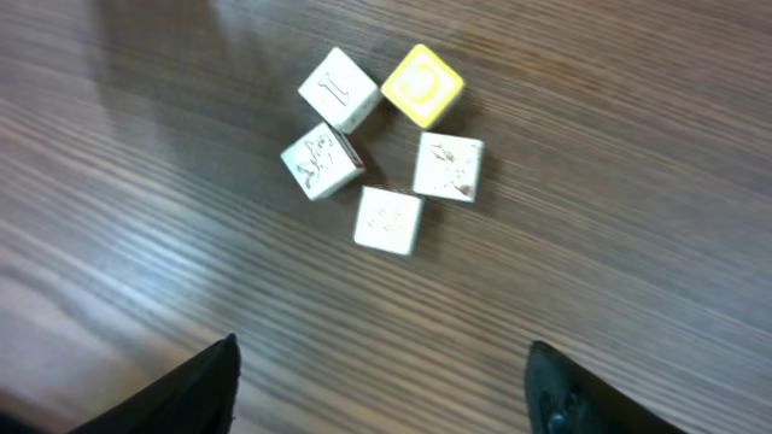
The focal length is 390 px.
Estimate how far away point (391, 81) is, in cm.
19.0
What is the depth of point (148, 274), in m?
0.261
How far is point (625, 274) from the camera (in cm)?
21.4
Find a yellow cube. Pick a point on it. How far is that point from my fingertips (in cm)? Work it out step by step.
Where the fingertips would meet: at (381, 359), depth ≈ 9.5 cm
Yellow cube: at (421, 83), depth ≈ 18.9 cm
Forward = object depth - fingertip depth = 18.9 - 9.5 = 9.4 cm
Right of the fingertips ≈ 1.9 cm
Down from the fingertips ≈ -9.9 cm
Total distance = √(forward² + right² + down²) = √(9.4² + 1.9² + (-9.9)²) = 13.8 cm
